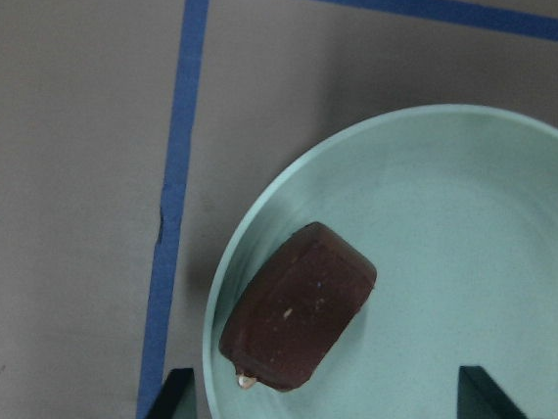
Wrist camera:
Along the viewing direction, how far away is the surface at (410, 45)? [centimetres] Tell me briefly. From the lens, the surface at (410, 45) is about 19.9cm away.
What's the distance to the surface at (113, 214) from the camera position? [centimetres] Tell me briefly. The z-distance from the camera to the surface at (113, 214) is 20.0cm.
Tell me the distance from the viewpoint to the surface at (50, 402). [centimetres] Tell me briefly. Seen from the camera, the surface at (50, 402) lies at a depth of 20.5cm.
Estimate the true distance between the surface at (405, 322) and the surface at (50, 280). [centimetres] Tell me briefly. The surface at (405, 322) and the surface at (50, 280) are 16.0cm apart.
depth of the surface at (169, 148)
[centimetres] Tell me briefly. The surface at (169, 148) has a depth from the camera of 19.8cm.
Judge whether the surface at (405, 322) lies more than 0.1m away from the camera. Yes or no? yes
